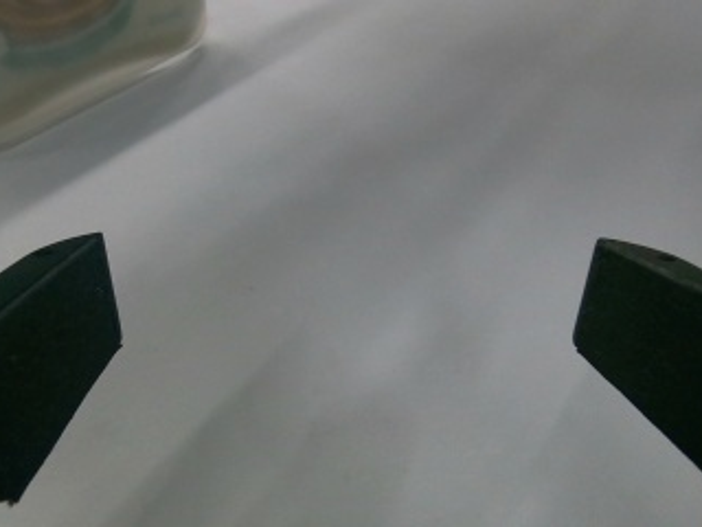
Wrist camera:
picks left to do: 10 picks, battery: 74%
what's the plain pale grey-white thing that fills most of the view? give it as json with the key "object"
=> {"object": "a flat pale surface"}
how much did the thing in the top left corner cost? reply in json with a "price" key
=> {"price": "can't tell from the photo"}
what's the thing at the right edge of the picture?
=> a dark gripper finger
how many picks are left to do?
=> there are 10 picks left to do.
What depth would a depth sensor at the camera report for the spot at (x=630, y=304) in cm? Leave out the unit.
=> 8.2
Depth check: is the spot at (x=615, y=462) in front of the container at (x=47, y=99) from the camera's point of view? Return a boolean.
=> True
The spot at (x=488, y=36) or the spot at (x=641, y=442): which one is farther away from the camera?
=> spot at (x=488, y=36)
